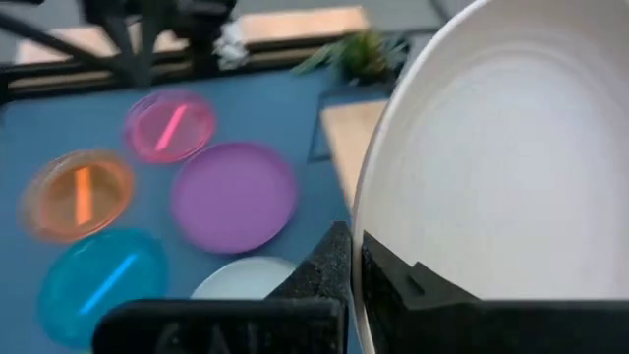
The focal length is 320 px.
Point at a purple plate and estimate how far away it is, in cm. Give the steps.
Location: (234, 190)
Opposite edges: (172, 197), (296, 197)
Size in pixels = 296 − 172 = 124 px
Actual size ≈ 19.6 cm
Distance from the camera = focal length × actual size / size in pixels = 320 × 19.6 / 124 = 50.6 cm
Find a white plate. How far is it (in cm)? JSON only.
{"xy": [492, 196], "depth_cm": 13.9}
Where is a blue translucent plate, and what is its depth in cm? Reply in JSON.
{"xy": [110, 271], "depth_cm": 45.7}
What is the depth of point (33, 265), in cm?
45.2
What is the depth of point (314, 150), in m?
0.593
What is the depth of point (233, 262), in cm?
48.5
